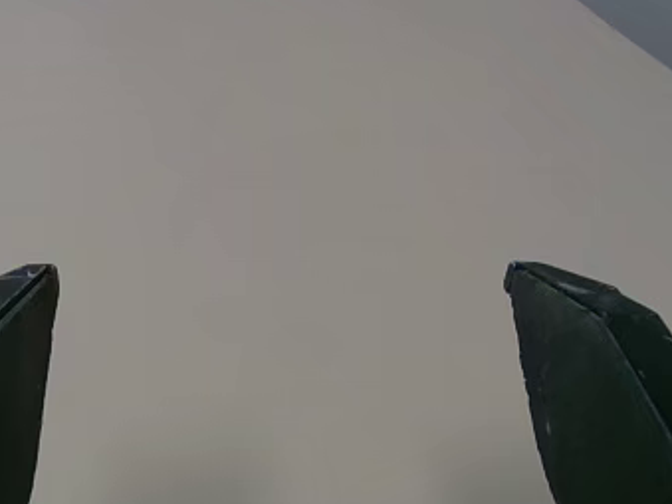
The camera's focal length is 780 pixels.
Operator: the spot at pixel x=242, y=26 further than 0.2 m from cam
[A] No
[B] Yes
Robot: B
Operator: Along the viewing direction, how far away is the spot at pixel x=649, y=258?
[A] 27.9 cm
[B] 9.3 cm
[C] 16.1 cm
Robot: A
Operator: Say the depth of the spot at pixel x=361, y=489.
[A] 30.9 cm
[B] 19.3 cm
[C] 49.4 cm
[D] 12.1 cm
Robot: B
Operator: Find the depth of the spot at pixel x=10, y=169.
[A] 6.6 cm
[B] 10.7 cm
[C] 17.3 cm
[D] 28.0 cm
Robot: D
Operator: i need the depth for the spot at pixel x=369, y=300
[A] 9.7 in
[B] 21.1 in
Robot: A
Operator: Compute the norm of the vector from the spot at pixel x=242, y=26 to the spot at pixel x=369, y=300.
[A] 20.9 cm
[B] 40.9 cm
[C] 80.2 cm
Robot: A
